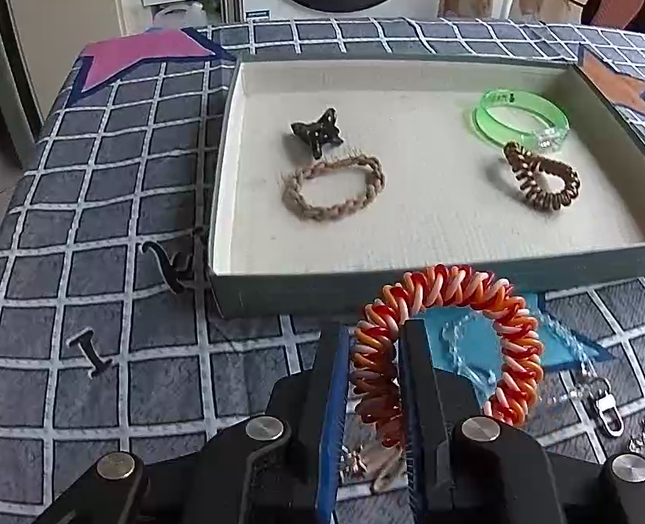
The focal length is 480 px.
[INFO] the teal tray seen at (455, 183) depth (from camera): 30.2 cm
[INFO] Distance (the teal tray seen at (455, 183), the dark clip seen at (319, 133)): 9.5 cm
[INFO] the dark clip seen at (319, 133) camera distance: 31.0 cm
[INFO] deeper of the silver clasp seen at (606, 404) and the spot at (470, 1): The spot at (470, 1)
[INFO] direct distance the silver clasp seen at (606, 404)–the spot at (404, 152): 20.7 cm
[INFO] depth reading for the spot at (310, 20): 45.8 cm
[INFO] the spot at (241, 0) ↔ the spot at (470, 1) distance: 71.4 cm
